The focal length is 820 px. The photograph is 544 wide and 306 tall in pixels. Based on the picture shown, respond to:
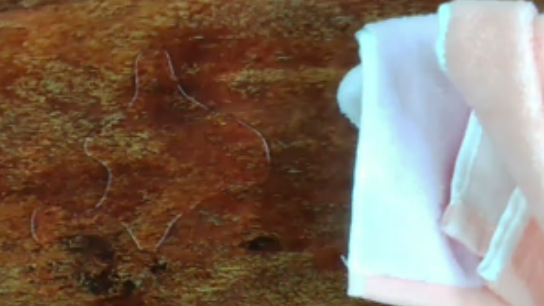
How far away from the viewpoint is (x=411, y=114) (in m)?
0.410

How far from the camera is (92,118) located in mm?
435

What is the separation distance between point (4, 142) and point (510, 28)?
0.252 meters

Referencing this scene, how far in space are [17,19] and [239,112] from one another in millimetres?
128

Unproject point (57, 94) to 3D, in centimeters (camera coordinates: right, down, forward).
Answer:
(-11.4, -3.2, 43.3)

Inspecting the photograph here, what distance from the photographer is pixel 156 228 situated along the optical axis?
1.437ft

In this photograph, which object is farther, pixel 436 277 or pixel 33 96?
pixel 33 96

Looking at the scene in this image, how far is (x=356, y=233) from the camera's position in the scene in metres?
0.403

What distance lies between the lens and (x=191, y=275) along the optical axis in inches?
17.31

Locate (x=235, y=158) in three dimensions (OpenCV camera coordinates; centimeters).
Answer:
(-1.9, 0.3, 44.6)

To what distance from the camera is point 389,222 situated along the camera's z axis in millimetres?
401

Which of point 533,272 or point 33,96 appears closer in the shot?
point 533,272

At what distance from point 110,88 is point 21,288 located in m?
0.117

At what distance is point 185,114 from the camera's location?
443 millimetres

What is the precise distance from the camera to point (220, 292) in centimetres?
44.1

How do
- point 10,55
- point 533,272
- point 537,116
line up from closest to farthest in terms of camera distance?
1. point 537,116
2. point 533,272
3. point 10,55

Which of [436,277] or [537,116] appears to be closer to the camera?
[537,116]

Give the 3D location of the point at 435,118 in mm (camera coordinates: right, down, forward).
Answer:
(77, -16, 410)

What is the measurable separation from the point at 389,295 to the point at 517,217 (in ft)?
0.222

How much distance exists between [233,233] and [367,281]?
0.263ft

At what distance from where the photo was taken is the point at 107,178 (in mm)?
435

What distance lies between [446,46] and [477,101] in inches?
1.12

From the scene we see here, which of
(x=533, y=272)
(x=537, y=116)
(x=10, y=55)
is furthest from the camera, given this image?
(x=10, y=55)
